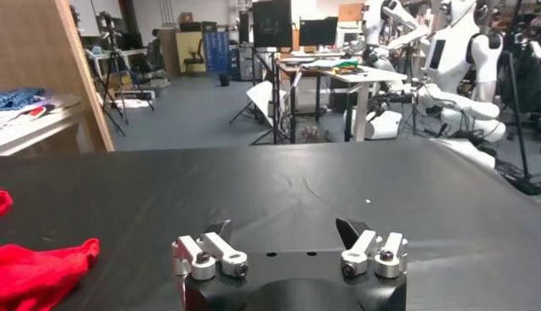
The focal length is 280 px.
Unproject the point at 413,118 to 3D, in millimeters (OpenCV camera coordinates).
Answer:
(1510, -443, 2955)

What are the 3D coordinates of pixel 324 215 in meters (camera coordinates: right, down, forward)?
(0.076, 0.082, 0.409)

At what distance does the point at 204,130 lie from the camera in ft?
10.95

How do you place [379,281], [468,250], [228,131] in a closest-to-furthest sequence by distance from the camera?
[379,281] → [468,250] → [228,131]

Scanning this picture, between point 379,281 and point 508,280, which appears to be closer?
point 379,281

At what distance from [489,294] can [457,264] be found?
4.1 cm

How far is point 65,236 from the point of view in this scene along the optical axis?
38.1 cm

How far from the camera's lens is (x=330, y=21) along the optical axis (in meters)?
3.74

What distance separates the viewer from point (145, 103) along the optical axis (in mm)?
4471

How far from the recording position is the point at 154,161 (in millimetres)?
593

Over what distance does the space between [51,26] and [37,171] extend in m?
1.06

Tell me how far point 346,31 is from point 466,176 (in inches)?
210.26

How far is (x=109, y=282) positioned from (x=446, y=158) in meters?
0.61

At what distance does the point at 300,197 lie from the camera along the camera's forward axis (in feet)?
1.49

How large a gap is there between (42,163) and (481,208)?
836mm

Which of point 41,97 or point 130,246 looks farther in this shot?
point 41,97

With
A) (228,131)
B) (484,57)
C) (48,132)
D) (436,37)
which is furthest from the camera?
(228,131)

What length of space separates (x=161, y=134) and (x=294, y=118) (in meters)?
1.75

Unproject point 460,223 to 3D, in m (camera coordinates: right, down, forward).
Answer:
(0.261, 0.088, 0.382)

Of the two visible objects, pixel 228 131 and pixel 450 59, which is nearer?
pixel 450 59

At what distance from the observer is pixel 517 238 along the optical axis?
353mm

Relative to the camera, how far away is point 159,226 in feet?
1.29

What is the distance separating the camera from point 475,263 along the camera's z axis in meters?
0.32
